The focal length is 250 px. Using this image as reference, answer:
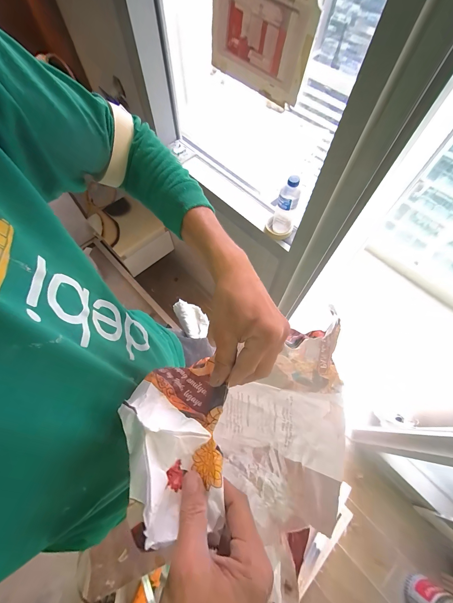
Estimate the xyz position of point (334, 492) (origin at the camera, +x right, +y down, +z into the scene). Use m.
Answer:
(0.120, 0.212, 0.278)

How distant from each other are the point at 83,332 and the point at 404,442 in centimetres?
130.9

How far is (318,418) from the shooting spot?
12.71 inches

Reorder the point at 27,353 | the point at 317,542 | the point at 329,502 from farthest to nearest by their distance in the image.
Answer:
the point at 317,542
the point at 329,502
the point at 27,353

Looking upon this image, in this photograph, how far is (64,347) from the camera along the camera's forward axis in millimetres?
207

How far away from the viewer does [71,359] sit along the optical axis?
0.214m

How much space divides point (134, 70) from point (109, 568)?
1591mm

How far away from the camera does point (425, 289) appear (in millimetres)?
2012

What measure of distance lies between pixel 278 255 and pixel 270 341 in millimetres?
761

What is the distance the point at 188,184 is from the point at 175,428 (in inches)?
10.30

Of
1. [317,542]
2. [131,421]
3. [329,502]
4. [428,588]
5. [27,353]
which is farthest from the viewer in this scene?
[428,588]

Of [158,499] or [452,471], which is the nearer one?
[158,499]

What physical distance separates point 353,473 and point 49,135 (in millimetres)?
1861

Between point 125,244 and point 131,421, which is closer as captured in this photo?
point 131,421

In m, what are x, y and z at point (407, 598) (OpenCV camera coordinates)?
(0.859, 1.411, 1.194)

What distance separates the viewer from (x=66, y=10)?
2.884 feet

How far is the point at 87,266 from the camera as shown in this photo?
27.8cm

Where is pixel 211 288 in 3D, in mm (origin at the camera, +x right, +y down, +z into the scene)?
(-120, -103, 1932)

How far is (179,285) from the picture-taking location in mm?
1956

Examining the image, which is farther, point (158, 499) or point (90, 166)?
point (90, 166)

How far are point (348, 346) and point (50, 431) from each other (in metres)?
1.703

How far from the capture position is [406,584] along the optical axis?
121.9 centimetres

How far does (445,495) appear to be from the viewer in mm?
1235
